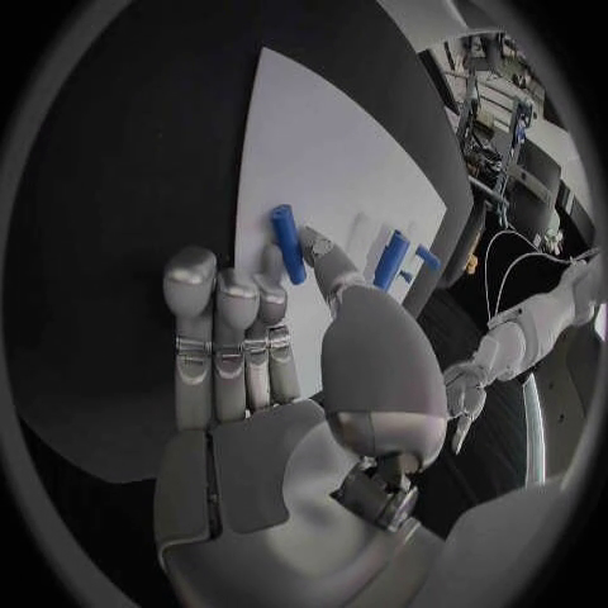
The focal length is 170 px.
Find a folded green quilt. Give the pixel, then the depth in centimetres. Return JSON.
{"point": null, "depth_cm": null}
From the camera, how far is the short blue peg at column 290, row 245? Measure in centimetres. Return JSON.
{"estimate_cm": 11.5}
